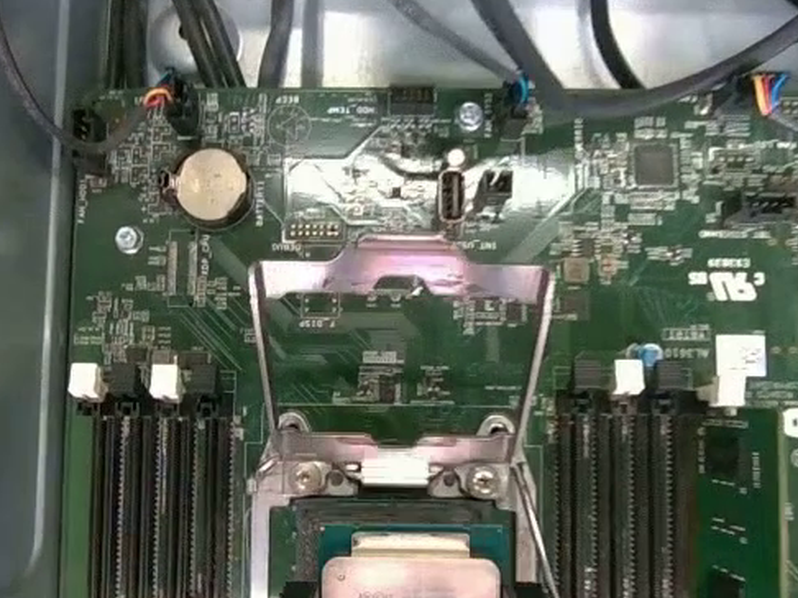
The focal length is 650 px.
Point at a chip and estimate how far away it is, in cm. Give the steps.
Position in the image: (652, 160)
Edges: (654, 143), (654, 184)
Apparent span = 184 - 143 = 41 px
Actual span: about 1.2 cm
Distance from the camera = focal length * actual span / apparent span = 650 * 1.2 / 41 = 19.0 cm
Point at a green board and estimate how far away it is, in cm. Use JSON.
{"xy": [619, 206], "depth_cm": 18.0}
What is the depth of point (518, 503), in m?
0.172
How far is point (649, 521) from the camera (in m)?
0.171
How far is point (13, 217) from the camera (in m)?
0.159
